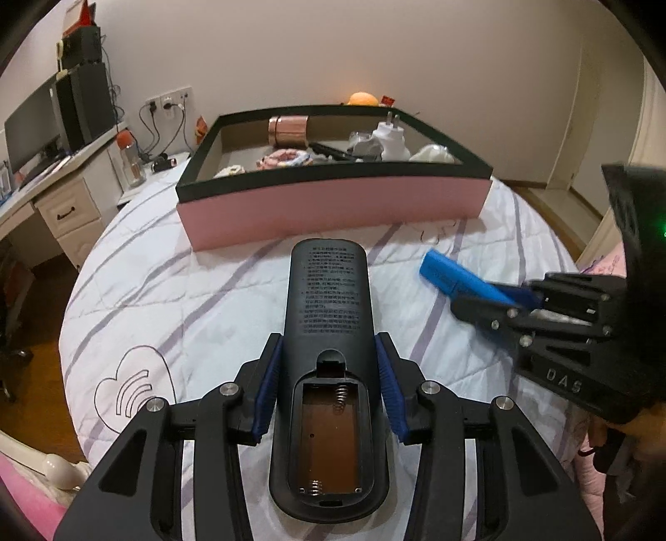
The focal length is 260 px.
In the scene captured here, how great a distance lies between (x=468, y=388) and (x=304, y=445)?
95 millimetres

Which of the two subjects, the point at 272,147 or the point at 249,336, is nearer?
the point at 249,336

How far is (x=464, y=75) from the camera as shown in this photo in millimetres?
1093

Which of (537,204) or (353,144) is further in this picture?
(537,204)

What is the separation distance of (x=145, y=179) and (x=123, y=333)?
1.073 m

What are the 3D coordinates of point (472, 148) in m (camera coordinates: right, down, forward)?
(1.098, -0.937, 1.536)

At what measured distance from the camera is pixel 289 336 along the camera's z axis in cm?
11.1

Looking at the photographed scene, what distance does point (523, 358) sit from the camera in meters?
0.091

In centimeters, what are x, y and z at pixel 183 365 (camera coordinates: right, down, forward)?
(-8.0, 5.2, 12.1)

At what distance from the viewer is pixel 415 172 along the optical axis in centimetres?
18.1

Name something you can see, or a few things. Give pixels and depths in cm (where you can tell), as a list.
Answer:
- white plug adapter (389, 142): 24.3 cm
- monitor (33, 126)
- black remote control (329, 333): 10.8 cm
- copper cylinder (288, 130): 29.4 cm

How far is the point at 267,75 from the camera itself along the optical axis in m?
0.916

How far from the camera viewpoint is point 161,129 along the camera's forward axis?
0.911m

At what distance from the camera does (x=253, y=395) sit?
74 mm

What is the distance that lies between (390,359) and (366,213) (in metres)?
0.133

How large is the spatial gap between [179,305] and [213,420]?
112 mm

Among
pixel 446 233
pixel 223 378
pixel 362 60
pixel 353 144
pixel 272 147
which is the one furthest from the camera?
pixel 362 60

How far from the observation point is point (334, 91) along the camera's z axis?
42.12 inches
